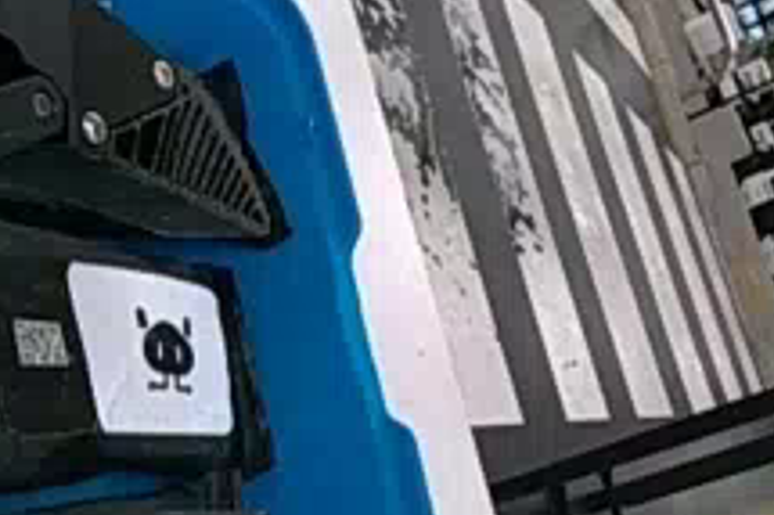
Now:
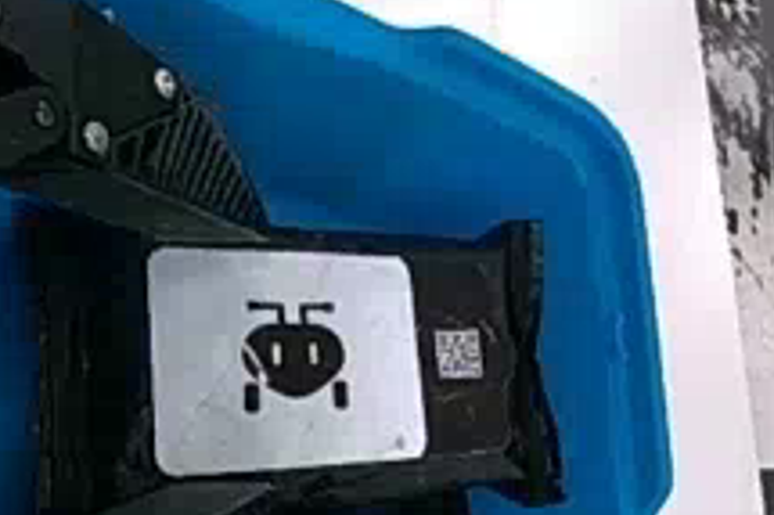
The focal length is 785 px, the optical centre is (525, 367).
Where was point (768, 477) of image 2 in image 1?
[469, 433]
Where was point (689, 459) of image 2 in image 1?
[380, 283]
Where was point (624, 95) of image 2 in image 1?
hidden
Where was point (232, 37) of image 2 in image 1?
out of view
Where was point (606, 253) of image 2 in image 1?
[295, 78]
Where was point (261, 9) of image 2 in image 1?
out of view
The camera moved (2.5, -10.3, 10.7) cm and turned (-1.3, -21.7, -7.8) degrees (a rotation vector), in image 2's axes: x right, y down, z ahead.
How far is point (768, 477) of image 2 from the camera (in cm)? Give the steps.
Match in image 1: (469, 433)
Lens distortion: small
With the camera's turn undone = (469, 433) rotated by (1.3, 21.7, 7.8) degrees = (765, 430)
Parallax in y = 430 - 477 = -47 px
Pixels from centre = 430 - 367 = 63 px
Depth = (focal length * move down - pixels from centre * move ahead) / parallax = (785 * (-10.3) - 63 * 10.7) / (-47) = (-8085.5 - 674.1) / (-47) = -8759.6 / (-47) = 186.4 cm
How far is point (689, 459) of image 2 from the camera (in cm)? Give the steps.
Match in image 1: (380, 283)
Lens distortion: small
With the camera's turn undone = (380, 283) rotated by (1.3, 21.7, 7.8) degrees = (694, 266)
Parallax in y = 266 - 459 = -193 px
Pixels from centre = 266 - 367 = -101 px
Depth = (focal length * move down - pixels from centre * move ahead) / parallax = (785 * (-10.3) - (-101) * 10.7) / (-193) = (-8085.5 - (-1080.7)) / (-193) = -7004.8 / (-193) = 36.3 cm
